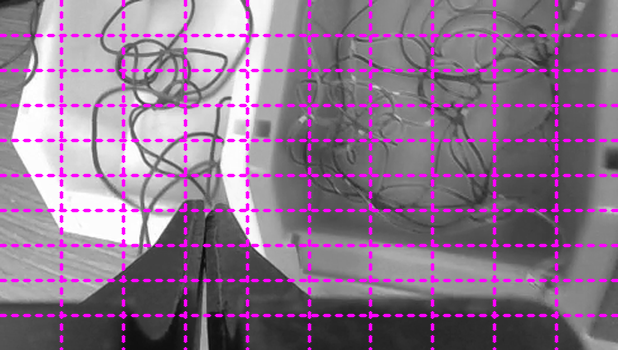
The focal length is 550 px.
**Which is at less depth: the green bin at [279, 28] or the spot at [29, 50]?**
The green bin at [279, 28]

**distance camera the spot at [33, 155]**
9.7 inches

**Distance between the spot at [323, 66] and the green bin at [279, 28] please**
1.5 inches

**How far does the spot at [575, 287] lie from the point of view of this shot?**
7.8 inches

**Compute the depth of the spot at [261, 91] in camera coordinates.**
8.2 inches

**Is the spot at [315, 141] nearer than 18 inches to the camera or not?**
Yes

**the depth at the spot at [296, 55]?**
8.4 inches

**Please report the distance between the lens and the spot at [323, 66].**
9.5 inches

